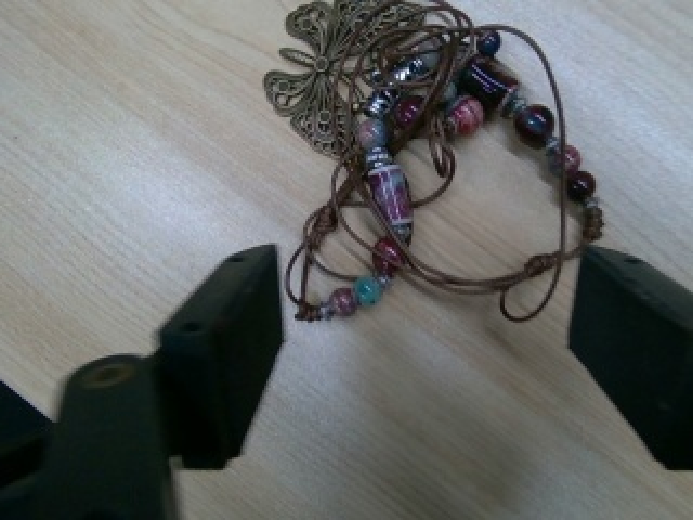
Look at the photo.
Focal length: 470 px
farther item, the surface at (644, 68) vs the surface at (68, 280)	surface at (68, 280)
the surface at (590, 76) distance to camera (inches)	4.7
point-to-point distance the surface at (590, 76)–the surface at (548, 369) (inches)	3.1
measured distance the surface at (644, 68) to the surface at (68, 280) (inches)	6.9
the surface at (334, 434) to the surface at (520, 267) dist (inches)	2.8
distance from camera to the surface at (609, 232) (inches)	4.7
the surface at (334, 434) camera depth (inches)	5.4
